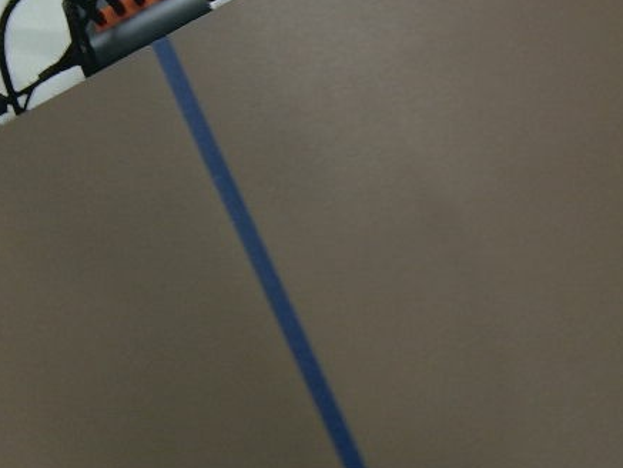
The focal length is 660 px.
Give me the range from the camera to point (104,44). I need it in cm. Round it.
Approximately 43 centimeters
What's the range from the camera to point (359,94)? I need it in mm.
Approximately 339 millimeters
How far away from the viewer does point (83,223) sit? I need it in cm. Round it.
Approximately 35 centimeters
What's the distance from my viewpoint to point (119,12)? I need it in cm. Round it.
Approximately 43 centimeters
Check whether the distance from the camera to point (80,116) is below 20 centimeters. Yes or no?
No
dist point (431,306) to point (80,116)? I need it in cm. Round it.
Approximately 21 centimeters
